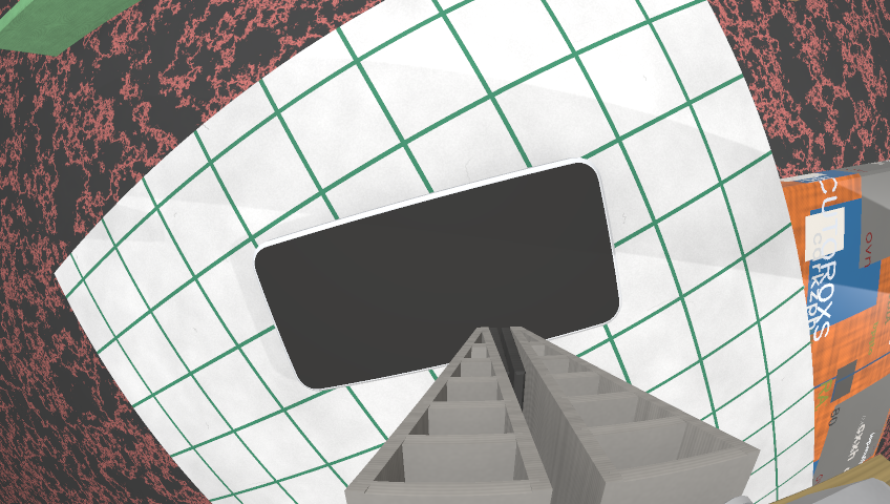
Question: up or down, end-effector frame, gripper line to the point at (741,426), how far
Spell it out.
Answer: down ten centimetres

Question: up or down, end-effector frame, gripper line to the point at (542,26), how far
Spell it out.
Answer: up eleven centimetres

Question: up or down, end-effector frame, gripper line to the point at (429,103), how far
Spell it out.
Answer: up seven centimetres

